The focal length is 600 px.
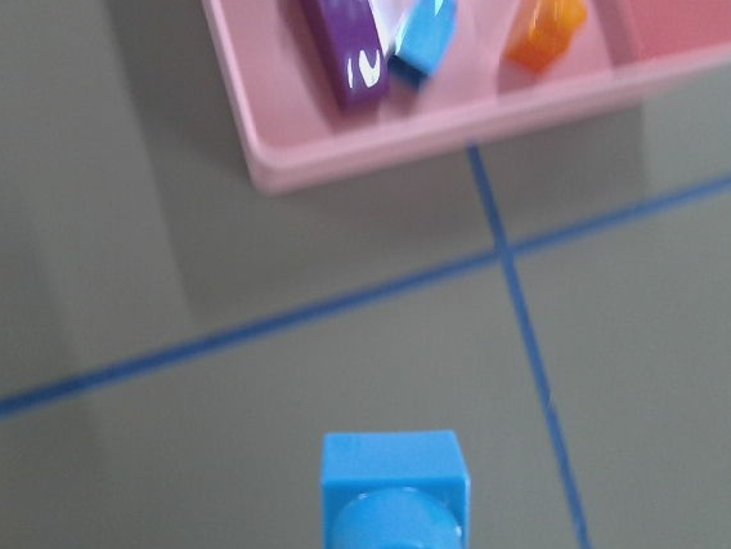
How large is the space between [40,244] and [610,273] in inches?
14.69

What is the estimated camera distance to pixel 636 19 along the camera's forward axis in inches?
17.66

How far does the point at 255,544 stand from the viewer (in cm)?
35.5

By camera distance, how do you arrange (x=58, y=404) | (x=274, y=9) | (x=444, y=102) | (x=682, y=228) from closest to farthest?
(x=58, y=404), (x=274, y=9), (x=444, y=102), (x=682, y=228)

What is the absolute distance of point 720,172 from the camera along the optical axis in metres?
0.462

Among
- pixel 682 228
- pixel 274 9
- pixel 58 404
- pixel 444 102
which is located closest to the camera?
pixel 58 404

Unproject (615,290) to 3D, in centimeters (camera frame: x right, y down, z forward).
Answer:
(17.8, 1.1, 43.0)

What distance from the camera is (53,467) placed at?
0.331m

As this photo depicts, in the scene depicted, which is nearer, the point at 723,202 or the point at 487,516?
the point at 487,516

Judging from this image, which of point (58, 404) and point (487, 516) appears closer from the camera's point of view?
point (58, 404)

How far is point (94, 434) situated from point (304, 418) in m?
0.121

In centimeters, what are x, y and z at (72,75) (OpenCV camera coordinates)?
(-17.5, -11.9, 35.1)

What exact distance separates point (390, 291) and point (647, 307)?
0.192 metres

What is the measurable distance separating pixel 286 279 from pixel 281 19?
167mm

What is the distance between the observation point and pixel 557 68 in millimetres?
432

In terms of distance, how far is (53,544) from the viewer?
1.076 feet

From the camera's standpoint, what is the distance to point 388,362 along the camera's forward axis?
38.5 cm

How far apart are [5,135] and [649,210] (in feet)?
1.408

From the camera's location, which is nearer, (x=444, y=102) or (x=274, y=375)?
(x=274, y=375)

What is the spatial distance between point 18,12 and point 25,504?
283 millimetres

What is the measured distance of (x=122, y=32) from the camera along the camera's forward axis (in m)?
0.360

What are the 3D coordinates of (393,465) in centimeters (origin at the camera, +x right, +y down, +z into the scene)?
(0.6, 4.5, 14.2)

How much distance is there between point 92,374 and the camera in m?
0.340
